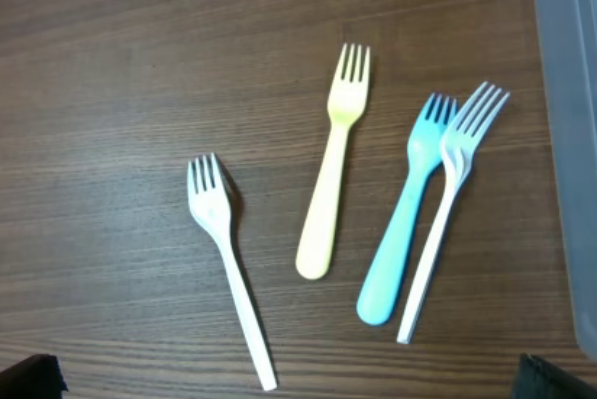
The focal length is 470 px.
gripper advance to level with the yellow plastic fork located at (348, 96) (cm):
25.5
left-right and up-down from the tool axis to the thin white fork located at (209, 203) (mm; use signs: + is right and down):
(-54, 65)
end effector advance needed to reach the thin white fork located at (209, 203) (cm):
22.1
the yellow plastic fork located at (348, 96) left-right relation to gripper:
right
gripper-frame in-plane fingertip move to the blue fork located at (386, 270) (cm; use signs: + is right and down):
(6.3, 9.6)
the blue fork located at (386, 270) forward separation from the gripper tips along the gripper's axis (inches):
7.3
